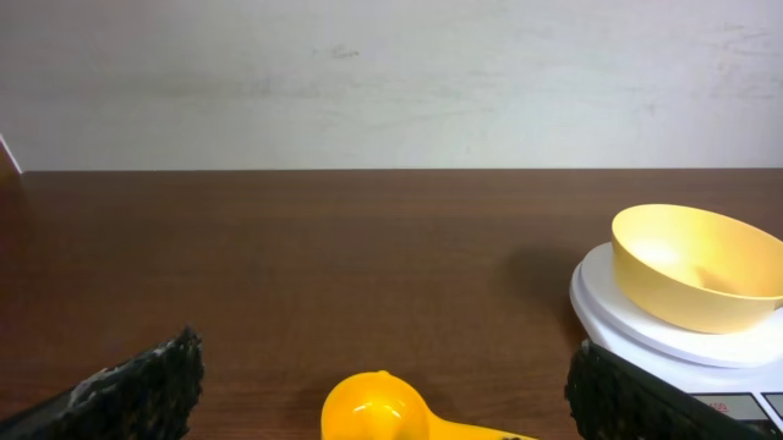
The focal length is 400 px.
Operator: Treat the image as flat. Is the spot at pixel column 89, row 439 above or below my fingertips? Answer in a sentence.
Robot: The spot at pixel column 89, row 439 appears below the fingertips in the image.
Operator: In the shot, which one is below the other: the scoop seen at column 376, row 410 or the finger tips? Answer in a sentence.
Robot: The scoop seen at column 376, row 410 appears below the finger tips in the shot.
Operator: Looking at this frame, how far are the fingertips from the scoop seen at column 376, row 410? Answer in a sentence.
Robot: The gap between the jaw tips and the scoop seen at column 376, row 410 is about 17.5 cm.
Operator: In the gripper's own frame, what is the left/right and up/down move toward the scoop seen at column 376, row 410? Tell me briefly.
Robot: It's 0.9 cm to the left and 14.3 cm down.
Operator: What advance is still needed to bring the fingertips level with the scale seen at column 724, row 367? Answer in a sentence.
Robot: The gripper's remaining advance to be level with the scale is 12.6 cm.
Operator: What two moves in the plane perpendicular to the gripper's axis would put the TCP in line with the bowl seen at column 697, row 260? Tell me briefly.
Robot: Shift 25.9 cm to the right and 10.5 cm down.
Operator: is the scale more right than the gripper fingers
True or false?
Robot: True.
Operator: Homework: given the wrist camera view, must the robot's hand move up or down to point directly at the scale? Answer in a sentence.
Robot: Seen from the hand camera, aiming at the scale calls for a shift down.
